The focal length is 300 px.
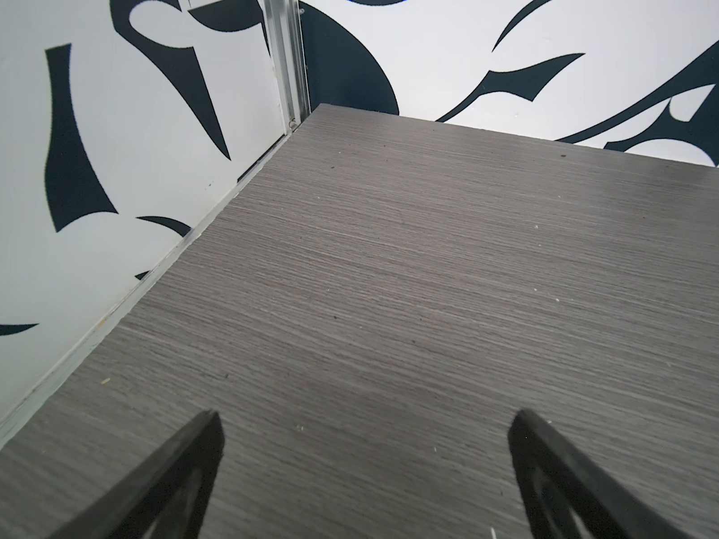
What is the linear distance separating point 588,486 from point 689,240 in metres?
0.31

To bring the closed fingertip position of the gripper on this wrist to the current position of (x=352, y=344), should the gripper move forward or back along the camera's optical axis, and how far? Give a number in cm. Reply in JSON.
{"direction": "forward", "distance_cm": 9.9}

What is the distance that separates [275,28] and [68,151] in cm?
28.0

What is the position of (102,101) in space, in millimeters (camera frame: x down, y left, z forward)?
(-120, 196, 227)

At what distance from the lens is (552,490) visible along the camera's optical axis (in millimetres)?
79

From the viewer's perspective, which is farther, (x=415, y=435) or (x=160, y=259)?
(x=160, y=259)

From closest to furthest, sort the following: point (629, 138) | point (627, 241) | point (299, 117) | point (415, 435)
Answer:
point (415, 435), point (627, 241), point (629, 138), point (299, 117)

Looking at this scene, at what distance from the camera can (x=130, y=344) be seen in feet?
0.65

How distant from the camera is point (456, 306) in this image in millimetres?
212

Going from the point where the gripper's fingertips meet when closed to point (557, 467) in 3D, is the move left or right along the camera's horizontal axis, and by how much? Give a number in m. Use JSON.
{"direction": "right", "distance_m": 0.048}

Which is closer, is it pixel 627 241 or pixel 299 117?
pixel 627 241

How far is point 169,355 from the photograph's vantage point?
0.19m

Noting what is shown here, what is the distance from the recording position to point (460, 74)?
1.205 feet

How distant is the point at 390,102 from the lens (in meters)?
0.42

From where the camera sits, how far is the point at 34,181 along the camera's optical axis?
0.20m

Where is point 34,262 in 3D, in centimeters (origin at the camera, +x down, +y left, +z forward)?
(-0.5, 22.9, 21.5)

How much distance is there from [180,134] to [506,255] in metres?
0.32

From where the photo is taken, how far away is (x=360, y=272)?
233 mm

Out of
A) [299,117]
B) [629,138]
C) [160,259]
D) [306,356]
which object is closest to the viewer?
[306,356]

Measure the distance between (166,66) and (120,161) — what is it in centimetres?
9.1

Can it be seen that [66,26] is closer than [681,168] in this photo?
Yes

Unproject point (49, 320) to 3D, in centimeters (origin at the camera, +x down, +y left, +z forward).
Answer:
(3.6, 23.5, 23.2)

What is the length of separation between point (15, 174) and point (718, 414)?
44.0cm

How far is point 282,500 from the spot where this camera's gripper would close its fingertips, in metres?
0.08

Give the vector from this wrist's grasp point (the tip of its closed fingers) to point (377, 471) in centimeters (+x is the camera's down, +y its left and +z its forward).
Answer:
(4.6, -0.9, 5.6)

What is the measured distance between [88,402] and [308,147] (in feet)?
0.93

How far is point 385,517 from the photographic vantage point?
0.14m
